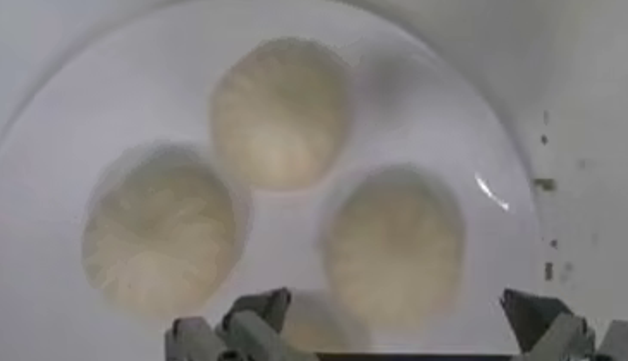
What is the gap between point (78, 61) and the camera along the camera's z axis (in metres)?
0.321

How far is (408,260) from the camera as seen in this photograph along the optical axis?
344mm

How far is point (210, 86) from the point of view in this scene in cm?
33.8

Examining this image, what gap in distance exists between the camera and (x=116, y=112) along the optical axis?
32.9 centimetres

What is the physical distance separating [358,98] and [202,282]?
14.0 centimetres

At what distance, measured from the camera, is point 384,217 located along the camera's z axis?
34.6cm

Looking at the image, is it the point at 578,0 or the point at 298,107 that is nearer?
the point at 298,107

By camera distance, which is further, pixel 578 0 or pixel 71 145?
pixel 578 0

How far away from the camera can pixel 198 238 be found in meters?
0.313

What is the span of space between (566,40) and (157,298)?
307 mm

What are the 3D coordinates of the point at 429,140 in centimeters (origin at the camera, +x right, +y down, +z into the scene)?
(7.1, -2.5, 34.7)

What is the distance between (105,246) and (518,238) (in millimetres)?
237

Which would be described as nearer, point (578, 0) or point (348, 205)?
point (348, 205)

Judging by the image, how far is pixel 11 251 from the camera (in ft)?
1.034

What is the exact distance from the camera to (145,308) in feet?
1.027

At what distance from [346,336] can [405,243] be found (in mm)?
65

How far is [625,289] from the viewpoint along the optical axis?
35.8 cm

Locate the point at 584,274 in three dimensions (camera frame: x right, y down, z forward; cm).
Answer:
(17.6, 6.1, 35.7)

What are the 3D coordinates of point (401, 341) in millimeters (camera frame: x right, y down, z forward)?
(53, 96, 339)

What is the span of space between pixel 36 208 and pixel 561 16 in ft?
1.139

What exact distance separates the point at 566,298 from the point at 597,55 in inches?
6.59
